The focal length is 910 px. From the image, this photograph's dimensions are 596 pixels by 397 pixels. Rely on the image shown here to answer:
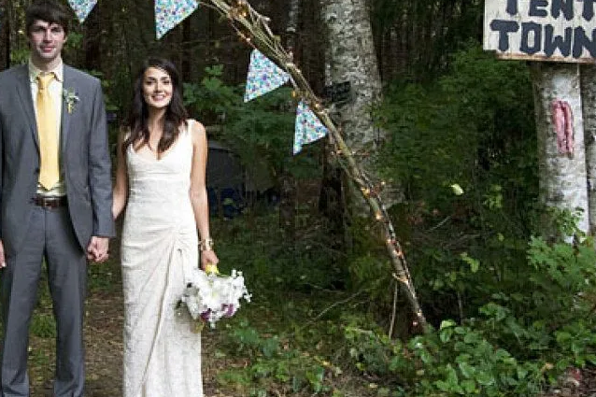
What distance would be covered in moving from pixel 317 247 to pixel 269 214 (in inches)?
70.7

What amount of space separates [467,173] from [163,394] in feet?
8.47

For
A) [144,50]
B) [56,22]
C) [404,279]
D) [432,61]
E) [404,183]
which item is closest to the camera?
[56,22]

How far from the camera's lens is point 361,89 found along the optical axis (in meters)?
6.53

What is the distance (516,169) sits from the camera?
5991mm

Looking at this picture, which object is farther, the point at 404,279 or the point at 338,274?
the point at 338,274

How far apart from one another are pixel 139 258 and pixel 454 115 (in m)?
2.54

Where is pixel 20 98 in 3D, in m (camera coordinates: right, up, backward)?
(-1.26, 0.45, -4.02)

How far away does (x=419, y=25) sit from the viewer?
10.3m

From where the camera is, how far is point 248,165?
26.1 ft

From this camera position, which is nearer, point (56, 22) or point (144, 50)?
point (56, 22)

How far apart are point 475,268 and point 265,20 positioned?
6.12ft

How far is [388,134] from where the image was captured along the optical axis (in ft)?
20.6

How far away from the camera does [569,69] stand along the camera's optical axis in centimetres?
515

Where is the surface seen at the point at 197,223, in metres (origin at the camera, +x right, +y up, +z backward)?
(-0.51, -0.13, -4.58)

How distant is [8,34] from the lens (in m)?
10.4

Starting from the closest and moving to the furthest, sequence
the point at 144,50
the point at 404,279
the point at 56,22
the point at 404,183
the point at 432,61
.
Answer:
the point at 56,22, the point at 404,279, the point at 404,183, the point at 432,61, the point at 144,50

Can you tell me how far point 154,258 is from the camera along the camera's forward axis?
14.1ft

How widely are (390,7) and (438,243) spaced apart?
3.36m

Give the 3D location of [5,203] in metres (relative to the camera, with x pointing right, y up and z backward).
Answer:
(-1.31, -0.02, -4.01)

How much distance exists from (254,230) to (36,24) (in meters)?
4.62

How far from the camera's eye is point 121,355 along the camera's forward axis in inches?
232

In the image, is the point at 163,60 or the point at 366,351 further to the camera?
the point at 366,351
